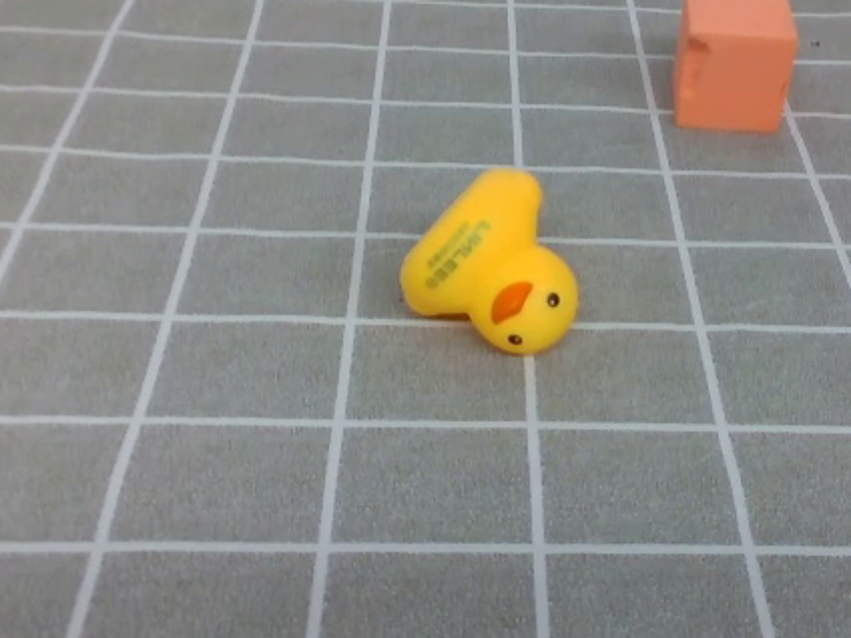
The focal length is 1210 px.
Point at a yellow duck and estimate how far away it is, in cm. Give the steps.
Pixel: (480, 265)
Edge pixels: (442, 217), (567, 327)
Apparent size = sqrt((567 - 442)**2 + (327 - 217)**2) = 167 px
Actual size ~ 4.4 cm
Depth = focal length * actual size / apparent size = 1210 * 4.4 / 167 = 31.9 cm
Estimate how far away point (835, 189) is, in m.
0.405
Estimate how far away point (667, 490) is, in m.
0.297
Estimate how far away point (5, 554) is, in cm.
27.1
